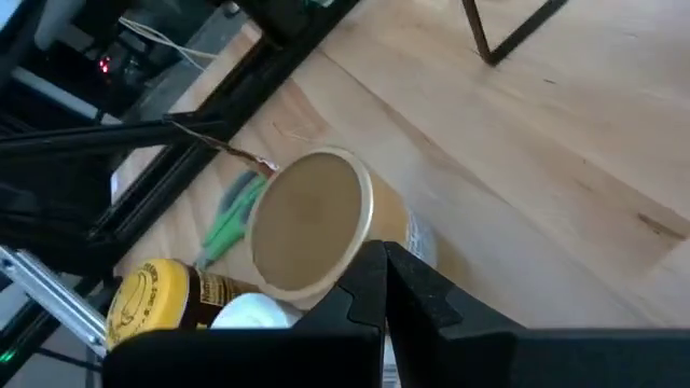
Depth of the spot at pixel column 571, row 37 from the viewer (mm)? approximately 219mm
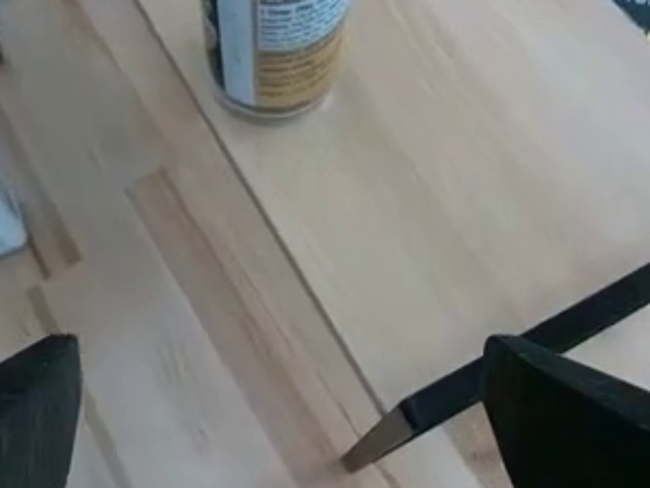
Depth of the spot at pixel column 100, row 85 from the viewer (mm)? approximately 484mm
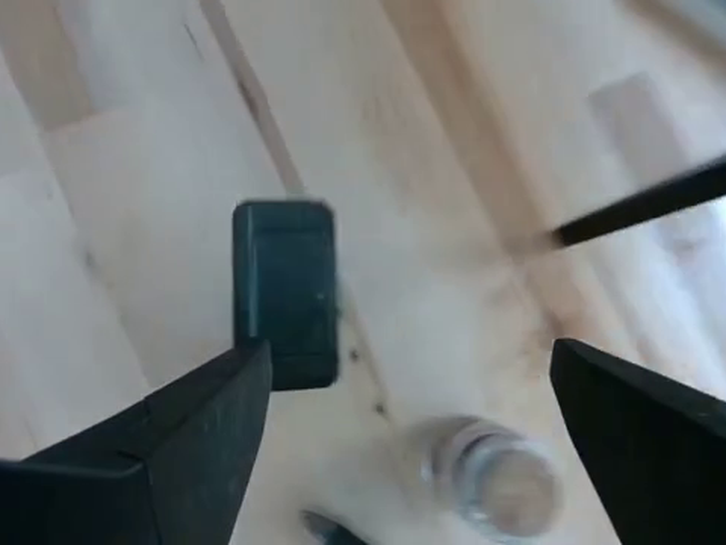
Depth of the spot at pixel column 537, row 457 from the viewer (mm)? approximately 179mm
